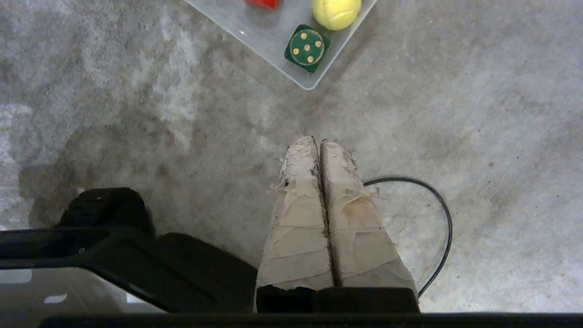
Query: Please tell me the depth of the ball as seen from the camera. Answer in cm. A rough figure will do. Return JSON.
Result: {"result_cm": 37}
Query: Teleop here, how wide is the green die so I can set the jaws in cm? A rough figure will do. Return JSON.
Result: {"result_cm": 5}
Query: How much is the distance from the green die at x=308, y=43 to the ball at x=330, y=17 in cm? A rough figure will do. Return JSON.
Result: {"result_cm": 4}
